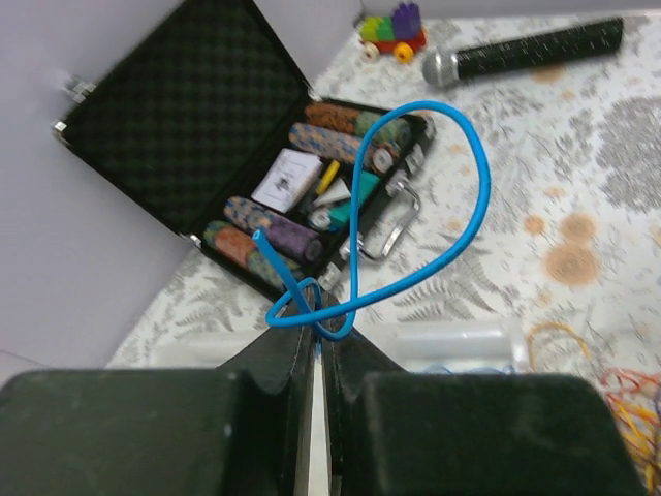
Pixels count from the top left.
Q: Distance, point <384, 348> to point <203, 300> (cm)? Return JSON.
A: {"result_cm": 28.3}
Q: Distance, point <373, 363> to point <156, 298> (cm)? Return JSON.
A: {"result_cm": 57.3}
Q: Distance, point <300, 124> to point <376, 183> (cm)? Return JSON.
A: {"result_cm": 17.8}
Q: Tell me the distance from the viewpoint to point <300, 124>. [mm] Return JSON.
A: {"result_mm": 587}
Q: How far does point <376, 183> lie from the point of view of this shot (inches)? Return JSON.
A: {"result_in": 18.8}
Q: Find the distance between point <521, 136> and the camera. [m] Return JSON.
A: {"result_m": 0.479}
